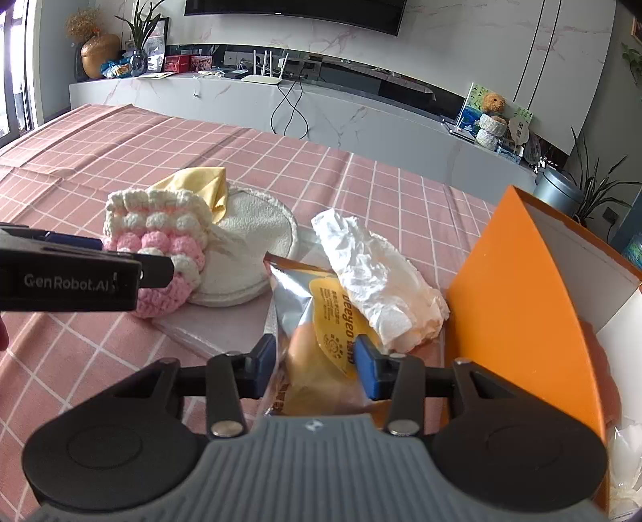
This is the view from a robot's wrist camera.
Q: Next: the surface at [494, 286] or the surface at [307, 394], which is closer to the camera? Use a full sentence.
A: Weighing the surface at [494, 286] against the surface at [307, 394] for camera distance, the nearer is the surface at [307, 394].
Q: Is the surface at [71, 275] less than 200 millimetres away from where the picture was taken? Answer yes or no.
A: yes
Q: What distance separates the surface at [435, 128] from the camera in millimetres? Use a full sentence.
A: The z-distance from the camera to the surface at [435, 128] is 1224 millimetres.
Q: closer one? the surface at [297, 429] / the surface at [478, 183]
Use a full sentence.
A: Measured from the camera, the closer of the surface at [297, 429] and the surface at [478, 183] is the surface at [297, 429].
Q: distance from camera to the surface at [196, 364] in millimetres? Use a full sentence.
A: As far as I can tell, the surface at [196, 364] is 169 millimetres from the camera.
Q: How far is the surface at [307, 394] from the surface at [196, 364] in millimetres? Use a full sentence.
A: As the crow flies, the surface at [307, 394] to the surface at [196, 364] is 79 millimetres.
